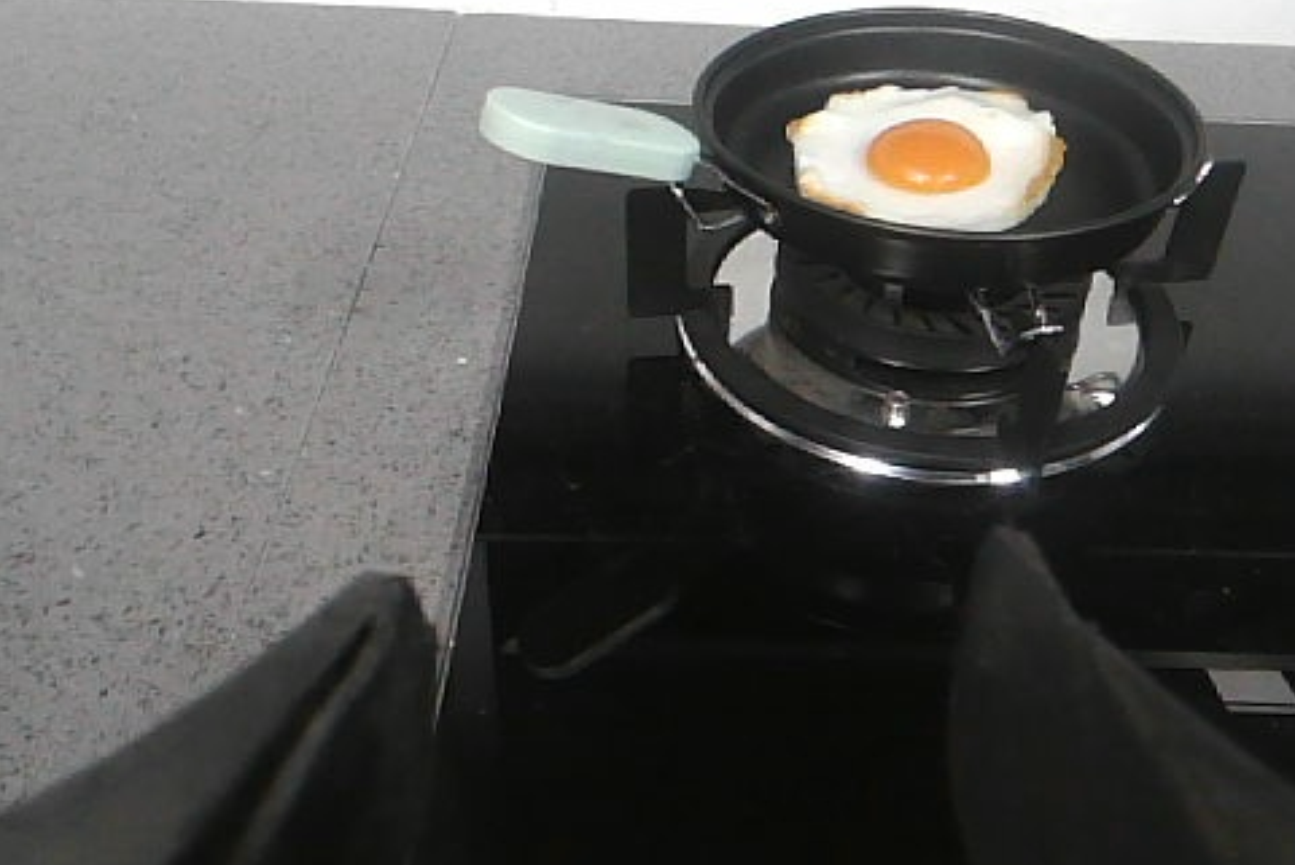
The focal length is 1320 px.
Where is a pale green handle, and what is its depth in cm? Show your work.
Pixel: (539, 125)
Edges: (480, 117), (698, 153)
Size in pixels = √((698 − 480)² + (153 − 117)²) = 221 px
Physical size ≈ 6.4 cm
Depth = focal length × physical size ÷ size in pixels = 1320 × 6.4 ÷ 221 = 38.2 cm
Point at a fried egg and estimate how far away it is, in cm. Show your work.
Pixel: (927, 157)
Edges: (794, 149), (1060, 164)
Size in pixels = √((1060 − 794)² + (164 − 149)²) = 266 px
Physical size ≈ 8.8 cm
Depth = focal length × physical size ÷ size in pixels = 1320 × 8.8 ÷ 266 = 43.7 cm
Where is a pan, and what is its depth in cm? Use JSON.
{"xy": [1132, 130], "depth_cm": 44.8}
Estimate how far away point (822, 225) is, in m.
0.38
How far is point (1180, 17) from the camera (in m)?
0.71
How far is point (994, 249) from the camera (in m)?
0.37
